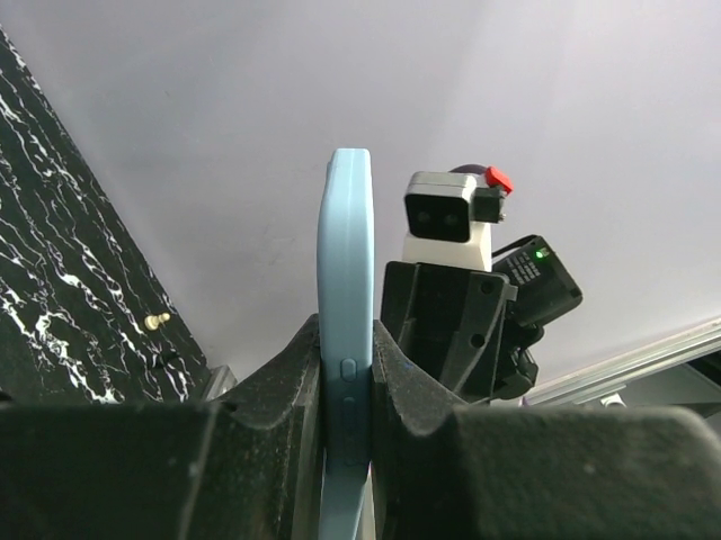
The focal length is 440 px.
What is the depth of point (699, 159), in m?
0.679
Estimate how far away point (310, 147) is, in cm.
66.8
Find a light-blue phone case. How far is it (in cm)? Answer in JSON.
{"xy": [344, 281], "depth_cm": 9.6}
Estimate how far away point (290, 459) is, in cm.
5.7
